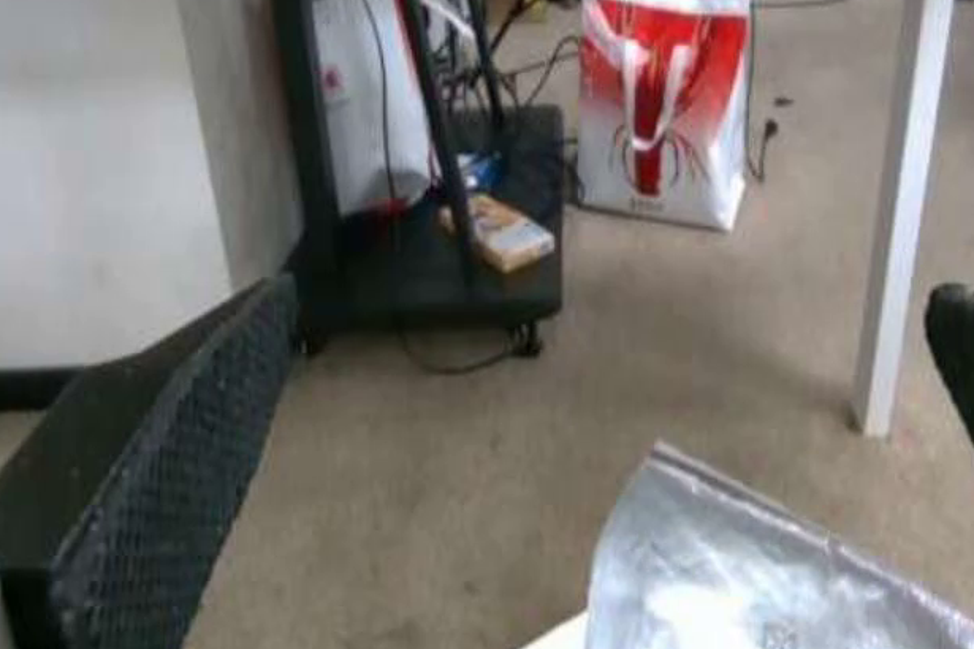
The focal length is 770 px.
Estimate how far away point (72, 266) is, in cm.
96.4
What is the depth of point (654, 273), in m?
1.230
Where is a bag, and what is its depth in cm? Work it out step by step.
Location: (664, 48)
Edges: (581, 99), (746, 105)
Size in pixels = √((746 − 581)² + (105 − 99)²) = 165 px
True size ≈ 28.0 cm
Depth = focal length × true size / size in pixels = 770 × 28.0 / 165 = 130.7 cm
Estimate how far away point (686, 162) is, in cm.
129.5
